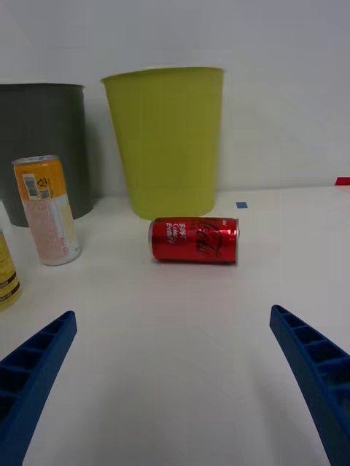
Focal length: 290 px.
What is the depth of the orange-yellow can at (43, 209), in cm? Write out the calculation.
True size: about 5.3 cm
Edges: (25, 214), (69, 204)
Apparent size = sqrt((69 - 25)^2 + (214 - 204)^2) = 45 px
Depth = focal length * true size / apparent size = 290 * 5.3 / 45 = 34.2 cm
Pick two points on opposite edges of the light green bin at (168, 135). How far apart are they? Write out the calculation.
True size: about 16.8 cm
Edges: (119, 145), (218, 139)
Apparent size = sqrt((218 - 119)^2 + (145 - 139)^2) = 99 px
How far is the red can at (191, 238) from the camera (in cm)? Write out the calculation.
True size: about 10.4 cm
Edges: (148, 236), (237, 241)
Apparent size = sqrt((237 - 148)^2 + (241 - 236)^2) = 89 px
Depth = focal length * true size / apparent size = 290 * 10.4 / 89 = 33.9 cm
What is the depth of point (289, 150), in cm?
61.0
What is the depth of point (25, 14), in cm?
52.7
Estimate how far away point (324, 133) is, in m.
0.59
